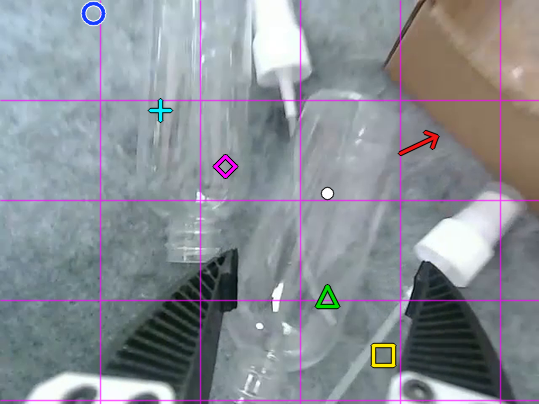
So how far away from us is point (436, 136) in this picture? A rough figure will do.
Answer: About 190 millimetres.
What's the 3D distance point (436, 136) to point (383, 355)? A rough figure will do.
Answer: About 108 millimetres apart.
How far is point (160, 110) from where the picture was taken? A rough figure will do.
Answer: Roughly 188 millimetres.
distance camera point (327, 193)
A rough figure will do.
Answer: 182 millimetres, roughly.
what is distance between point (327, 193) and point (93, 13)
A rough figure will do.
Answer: approx 155 millimetres
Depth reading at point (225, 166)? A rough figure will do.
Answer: 183 millimetres, roughly.
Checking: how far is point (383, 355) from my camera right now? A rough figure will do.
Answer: About 170 millimetres.
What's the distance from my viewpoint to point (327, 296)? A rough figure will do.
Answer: 174 millimetres from the camera.
